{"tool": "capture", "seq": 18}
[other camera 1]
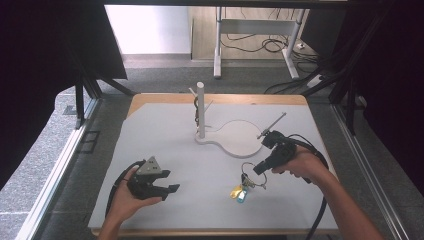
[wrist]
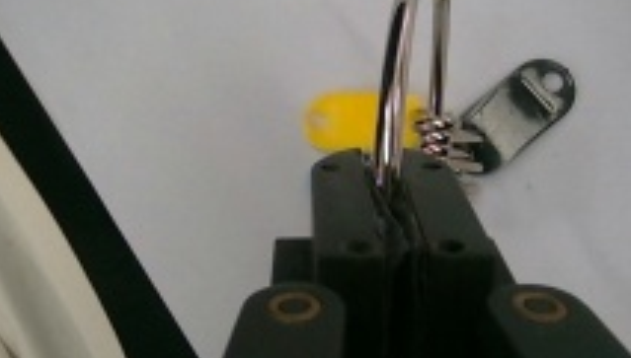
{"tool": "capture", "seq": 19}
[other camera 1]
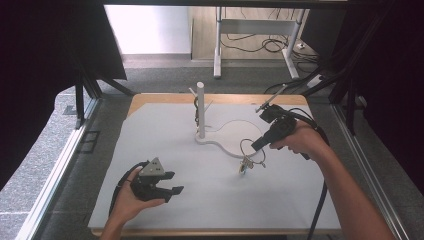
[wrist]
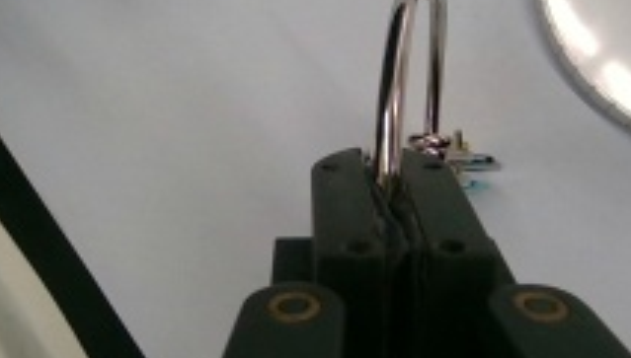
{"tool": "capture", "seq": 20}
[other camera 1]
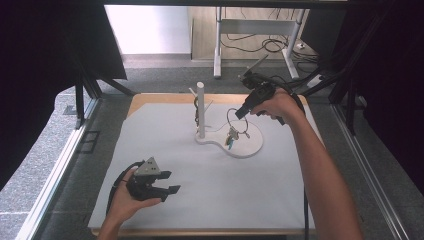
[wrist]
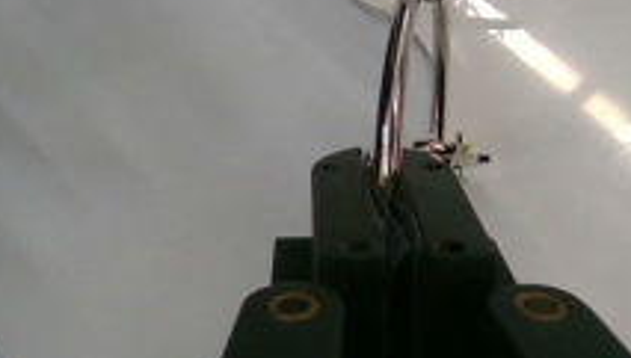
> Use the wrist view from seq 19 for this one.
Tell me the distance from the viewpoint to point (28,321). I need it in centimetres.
About 40.9 cm.
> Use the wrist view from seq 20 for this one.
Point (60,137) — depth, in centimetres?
About 37.2 cm.
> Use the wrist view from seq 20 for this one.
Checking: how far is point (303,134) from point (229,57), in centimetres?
About 5.9 cm.
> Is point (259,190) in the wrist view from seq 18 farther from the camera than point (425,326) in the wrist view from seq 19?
Yep.
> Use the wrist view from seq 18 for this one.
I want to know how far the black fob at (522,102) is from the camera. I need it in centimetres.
About 21.5 cm.
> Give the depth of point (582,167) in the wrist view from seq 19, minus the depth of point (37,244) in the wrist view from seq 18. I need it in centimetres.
-9.8 cm.
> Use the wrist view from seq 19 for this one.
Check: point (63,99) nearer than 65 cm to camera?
Yep.
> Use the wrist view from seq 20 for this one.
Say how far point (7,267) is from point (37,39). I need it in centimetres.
About 13.5 cm.
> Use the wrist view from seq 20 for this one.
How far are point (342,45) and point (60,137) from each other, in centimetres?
About 17.3 cm.
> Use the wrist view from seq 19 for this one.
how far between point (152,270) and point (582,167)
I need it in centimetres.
About 20.6 cm.
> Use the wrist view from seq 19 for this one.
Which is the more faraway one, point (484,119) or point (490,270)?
Point (484,119).
